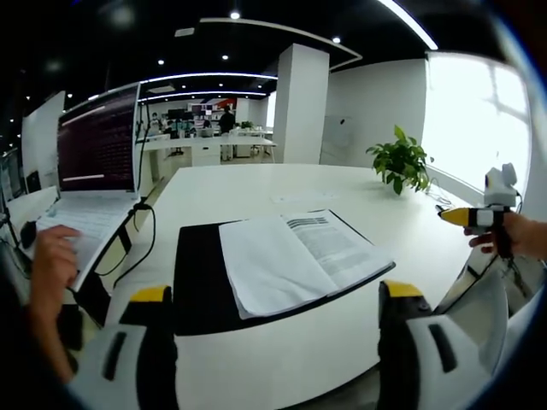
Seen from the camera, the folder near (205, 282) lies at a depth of 30 cm.
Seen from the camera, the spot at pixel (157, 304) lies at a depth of 7 cm.
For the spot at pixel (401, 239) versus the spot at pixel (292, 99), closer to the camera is the spot at pixel (401, 239).
